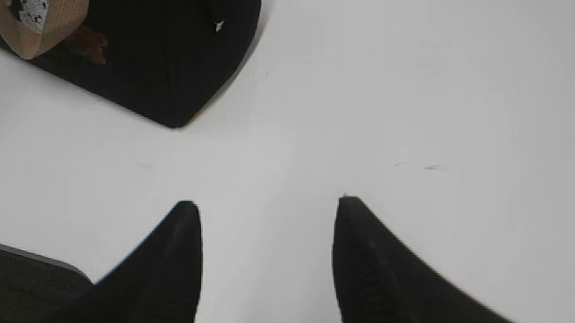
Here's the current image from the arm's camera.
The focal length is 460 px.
Does reaching the black bag near x=160, y=15 mean moving the hand left or right?
A: left B: right
-> A
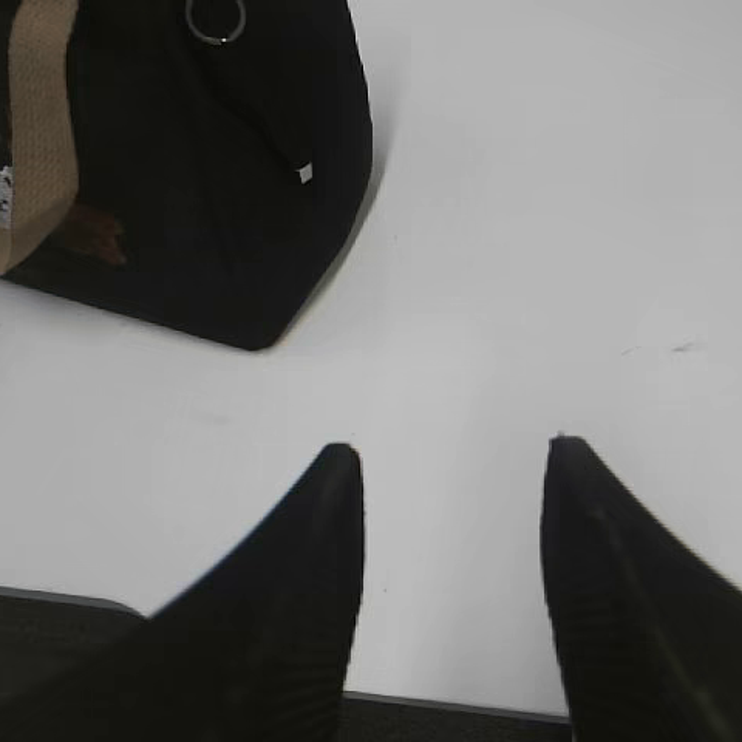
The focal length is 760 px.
Does reaching the bag near x=200, y=169 mean moving the hand left or right?
A: left B: right
-> A
